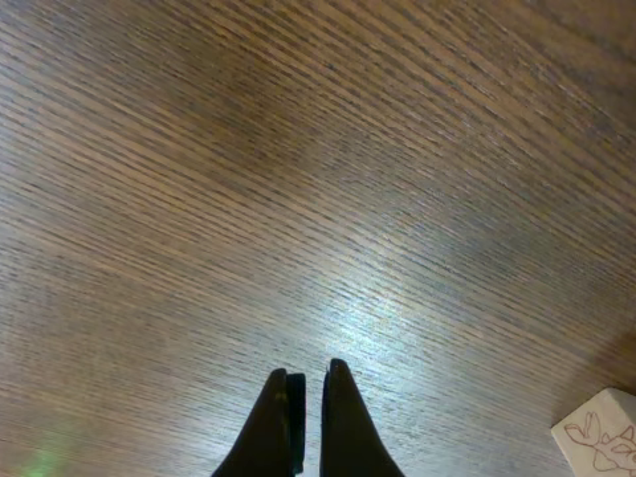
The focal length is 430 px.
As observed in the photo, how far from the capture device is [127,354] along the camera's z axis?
0.446ft

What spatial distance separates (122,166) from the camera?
0.103 m

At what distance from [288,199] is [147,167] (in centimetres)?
3.5

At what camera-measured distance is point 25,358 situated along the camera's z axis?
13.4cm

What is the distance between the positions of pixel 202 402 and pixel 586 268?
13.1 centimetres

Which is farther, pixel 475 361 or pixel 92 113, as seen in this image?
pixel 475 361

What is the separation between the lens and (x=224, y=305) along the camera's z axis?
0.418 ft

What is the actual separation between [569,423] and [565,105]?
125mm

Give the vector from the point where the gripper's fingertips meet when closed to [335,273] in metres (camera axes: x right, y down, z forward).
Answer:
(0.011, -0.024, 0.029)

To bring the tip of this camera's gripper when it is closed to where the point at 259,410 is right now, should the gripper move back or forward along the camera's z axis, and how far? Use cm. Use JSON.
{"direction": "back", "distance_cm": 2.2}

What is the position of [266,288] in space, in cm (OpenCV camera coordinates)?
(-1.5, 1.4, 12.5)

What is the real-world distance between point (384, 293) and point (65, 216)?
0.091m

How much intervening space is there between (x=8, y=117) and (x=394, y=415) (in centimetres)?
15.2

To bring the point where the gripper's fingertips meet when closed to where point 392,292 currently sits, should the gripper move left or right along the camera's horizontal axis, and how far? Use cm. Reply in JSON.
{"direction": "right", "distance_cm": 2.8}

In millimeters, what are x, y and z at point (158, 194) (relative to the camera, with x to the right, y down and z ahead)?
(-41, -11, 107)

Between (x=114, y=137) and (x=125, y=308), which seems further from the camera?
(x=125, y=308)

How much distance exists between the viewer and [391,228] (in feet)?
0.385

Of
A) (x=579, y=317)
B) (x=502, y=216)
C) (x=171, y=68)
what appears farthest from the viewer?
(x=579, y=317)

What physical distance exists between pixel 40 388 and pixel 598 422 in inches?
7.71

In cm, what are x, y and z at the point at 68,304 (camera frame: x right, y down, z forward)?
(-7.4, 1.9, 12.3)

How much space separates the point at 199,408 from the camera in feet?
0.499

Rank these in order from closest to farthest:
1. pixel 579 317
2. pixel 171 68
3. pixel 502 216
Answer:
pixel 171 68 < pixel 502 216 < pixel 579 317

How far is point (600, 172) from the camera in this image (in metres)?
0.113

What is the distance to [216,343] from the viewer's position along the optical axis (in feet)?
0.446

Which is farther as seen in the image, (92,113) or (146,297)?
(146,297)

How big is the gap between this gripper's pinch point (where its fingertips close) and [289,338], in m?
0.042

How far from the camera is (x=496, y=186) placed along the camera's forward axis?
11.3cm
